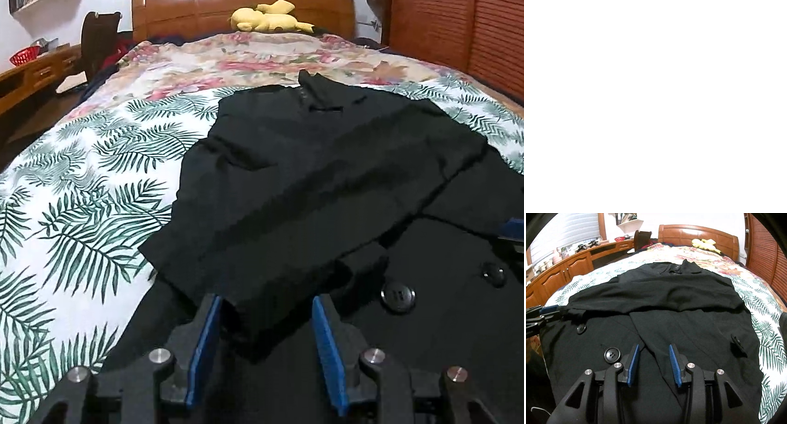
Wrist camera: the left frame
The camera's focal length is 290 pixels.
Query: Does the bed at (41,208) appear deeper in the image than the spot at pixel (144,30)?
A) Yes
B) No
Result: B)
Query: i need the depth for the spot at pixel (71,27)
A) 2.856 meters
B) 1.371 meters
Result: B)
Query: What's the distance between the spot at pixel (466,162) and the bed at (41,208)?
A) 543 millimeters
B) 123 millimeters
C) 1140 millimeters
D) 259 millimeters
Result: A)
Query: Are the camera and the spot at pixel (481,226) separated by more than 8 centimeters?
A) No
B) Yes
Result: B)
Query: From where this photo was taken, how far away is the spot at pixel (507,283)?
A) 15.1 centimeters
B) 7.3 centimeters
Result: A)
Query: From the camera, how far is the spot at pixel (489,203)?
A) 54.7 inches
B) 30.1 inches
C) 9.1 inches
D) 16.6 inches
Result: C)
